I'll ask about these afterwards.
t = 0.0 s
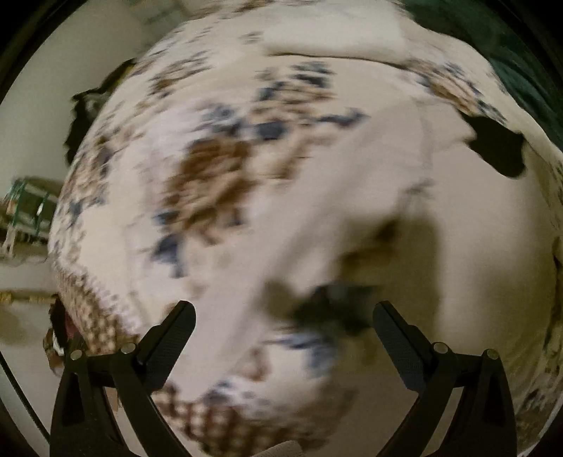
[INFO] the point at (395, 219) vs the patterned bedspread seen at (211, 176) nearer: The point at (395, 219).
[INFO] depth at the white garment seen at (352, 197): 20.7 cm.
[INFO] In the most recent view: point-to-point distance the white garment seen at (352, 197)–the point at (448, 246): 11.8 cm.
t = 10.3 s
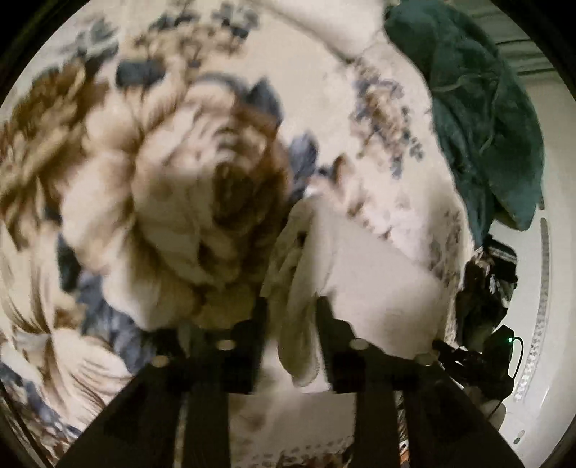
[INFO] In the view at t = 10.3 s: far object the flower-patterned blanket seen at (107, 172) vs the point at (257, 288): The point at (257, 288).
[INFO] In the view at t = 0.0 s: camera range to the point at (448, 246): 17.4 cm.
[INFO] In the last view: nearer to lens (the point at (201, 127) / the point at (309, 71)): The point at (201, 127).
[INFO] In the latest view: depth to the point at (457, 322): 45.0 cm.
